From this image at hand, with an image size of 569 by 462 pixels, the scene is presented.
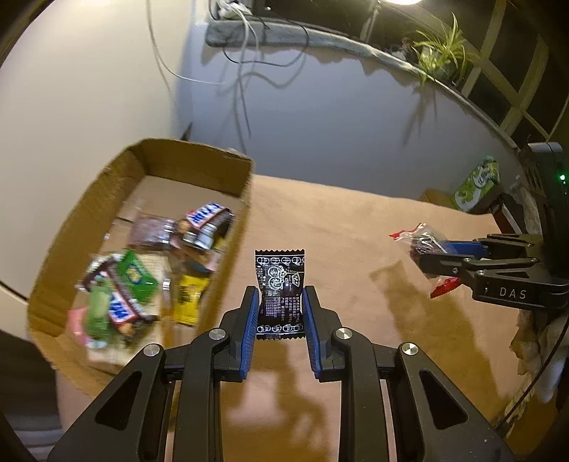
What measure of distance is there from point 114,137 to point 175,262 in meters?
0.245

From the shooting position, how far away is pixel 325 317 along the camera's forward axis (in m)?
0.090

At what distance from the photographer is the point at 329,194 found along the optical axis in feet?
0.957

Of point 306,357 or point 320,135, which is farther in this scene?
point 320,135

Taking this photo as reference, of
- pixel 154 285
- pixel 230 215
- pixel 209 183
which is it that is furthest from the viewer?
pixel 209 183

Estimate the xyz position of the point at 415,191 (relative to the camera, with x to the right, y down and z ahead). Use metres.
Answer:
(0.583, -0.194, 0.809)

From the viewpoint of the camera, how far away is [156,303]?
0.145m

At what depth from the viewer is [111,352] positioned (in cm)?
11.2

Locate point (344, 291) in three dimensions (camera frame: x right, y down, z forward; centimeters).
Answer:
(6.7, 5.9, 21.9)

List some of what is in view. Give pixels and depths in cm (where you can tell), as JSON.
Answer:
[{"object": "green carton", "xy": [478, 185]}, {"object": "cardboard box", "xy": [235, 227], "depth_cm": 17.3}, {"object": "black snack packet", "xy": [280, 284], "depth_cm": 11.7}, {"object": "table", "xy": [338, 220], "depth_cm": 26.8}]

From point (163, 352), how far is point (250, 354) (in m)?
0.035

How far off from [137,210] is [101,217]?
0.158 feet

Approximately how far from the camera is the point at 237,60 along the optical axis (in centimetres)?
42.6

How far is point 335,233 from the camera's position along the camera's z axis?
257 mm

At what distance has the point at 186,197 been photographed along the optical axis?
24.5 cm

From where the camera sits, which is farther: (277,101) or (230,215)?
(277,101)

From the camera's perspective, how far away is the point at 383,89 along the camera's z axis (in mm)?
476

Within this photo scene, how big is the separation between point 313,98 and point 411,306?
1.862 ft
